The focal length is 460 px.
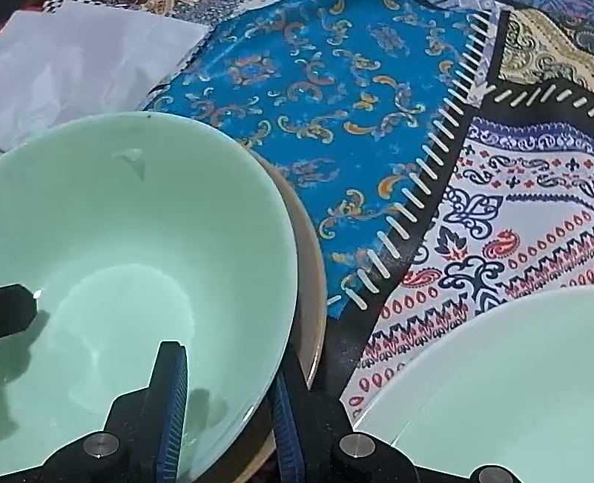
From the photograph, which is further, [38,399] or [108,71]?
[108,71]

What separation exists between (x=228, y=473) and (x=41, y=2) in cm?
103.0

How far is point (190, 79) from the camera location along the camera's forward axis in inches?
10.87

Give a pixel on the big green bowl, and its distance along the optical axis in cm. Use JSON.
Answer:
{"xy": [116, 276], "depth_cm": 17.3}

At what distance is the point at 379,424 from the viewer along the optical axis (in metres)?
0.128

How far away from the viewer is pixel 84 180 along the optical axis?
167mm

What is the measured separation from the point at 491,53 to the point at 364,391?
0.733 ft

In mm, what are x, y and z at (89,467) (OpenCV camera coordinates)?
(-34, 39, 66)

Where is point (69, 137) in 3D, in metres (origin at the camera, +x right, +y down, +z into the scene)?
(-0.088, -0.041, 0.160)

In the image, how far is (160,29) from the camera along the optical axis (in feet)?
1.714

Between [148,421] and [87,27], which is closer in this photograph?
[148,421]

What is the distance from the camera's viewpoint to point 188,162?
15.9cm

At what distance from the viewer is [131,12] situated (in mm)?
537

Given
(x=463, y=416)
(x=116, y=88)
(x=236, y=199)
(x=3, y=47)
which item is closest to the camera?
(x=463, y=416)

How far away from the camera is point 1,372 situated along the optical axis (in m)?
0.146

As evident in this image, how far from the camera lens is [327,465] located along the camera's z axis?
77mm

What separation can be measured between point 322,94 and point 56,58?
19.74 inches

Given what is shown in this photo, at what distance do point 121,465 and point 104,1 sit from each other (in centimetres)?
88.6

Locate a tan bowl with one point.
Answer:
[305, 276]
